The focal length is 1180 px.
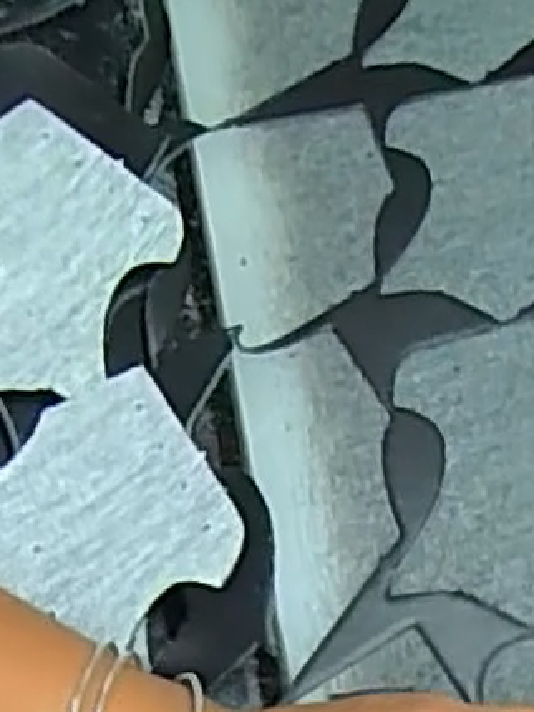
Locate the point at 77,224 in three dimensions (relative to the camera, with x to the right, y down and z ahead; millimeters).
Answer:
(-77, -53, 480)

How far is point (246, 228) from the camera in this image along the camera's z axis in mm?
463

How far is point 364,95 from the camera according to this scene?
1.609 ft

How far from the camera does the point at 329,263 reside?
45.4cm

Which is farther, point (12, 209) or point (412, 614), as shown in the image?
point (12, 209)

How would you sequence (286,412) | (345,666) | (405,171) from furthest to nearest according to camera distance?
(405,171) → (286,412) → (345,666)

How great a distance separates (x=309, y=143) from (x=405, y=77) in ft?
0.18

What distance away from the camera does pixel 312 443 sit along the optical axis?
1.371 ft

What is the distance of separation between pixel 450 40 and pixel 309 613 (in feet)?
0.85

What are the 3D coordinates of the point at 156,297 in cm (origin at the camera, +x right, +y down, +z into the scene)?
(-4.5, -2.4, 48.1)

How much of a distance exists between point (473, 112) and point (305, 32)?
0.262 feet

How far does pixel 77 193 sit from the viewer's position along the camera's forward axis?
48.4cm

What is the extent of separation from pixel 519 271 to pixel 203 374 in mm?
129

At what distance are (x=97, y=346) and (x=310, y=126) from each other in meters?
0.12

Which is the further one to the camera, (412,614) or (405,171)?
(405,171)

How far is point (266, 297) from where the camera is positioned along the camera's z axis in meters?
0.45

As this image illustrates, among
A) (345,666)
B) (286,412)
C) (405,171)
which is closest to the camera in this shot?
(345,666)

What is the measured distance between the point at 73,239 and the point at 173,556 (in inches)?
5.69

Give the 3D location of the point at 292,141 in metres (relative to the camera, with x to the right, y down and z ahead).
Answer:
(0.010, -0.087, 0.479)

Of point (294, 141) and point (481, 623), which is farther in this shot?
point (294, 141)

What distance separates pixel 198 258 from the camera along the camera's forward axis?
19.49 inches

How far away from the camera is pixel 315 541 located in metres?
0.40

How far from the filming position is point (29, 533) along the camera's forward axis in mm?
419
